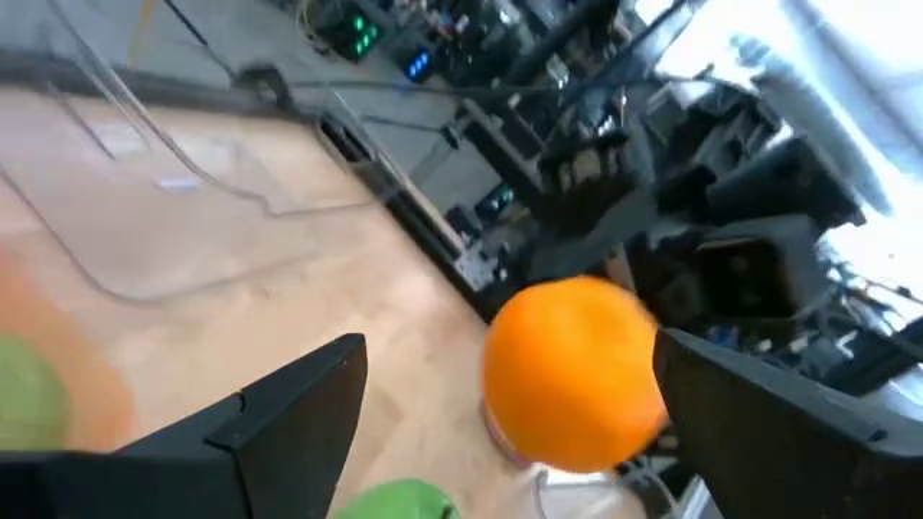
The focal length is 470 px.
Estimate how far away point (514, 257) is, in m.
0.72
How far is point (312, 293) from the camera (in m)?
0.40
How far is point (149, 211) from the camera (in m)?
0.32
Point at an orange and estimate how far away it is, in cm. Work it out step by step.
Location: (571, 394)
Edges: (560, 282), (583, 472)
Apparent size = √((583 - 560)² + (472 - 282)²) = 191 px
Physical size ≈ 7.1 cm
Distance from the camera = focal length × physical size / apparent size = 470 × 7.1 / 191 = 17.5 cm
